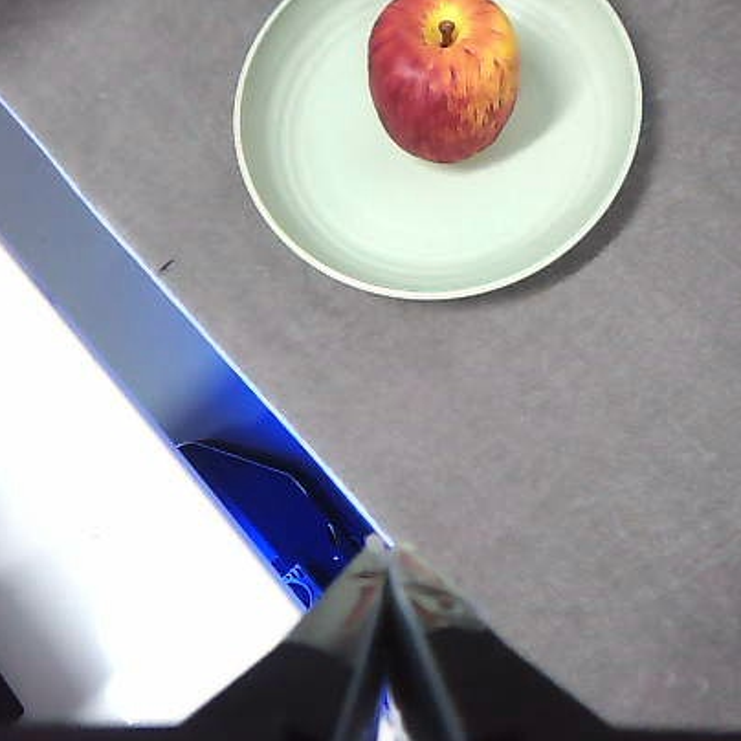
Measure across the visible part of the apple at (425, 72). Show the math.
True span ≈ 6.7 cm
Opposite edges: (369, 72), (518, 72)
Span in pixels = 518 - 369 = 149 px
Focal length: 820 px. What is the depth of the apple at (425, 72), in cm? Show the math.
Distance from the camera = focal length · true span / span in pixels = 820 · 6.7 / 149 = 36.9 cm
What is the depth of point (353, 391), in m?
0.41
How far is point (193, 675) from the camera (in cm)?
38.0
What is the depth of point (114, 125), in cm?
45.2
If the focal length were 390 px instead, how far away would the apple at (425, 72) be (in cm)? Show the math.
Distance from the camera = focal length · true span / span in pixels = 390 · 6.7 / 149 = 17.5 cm
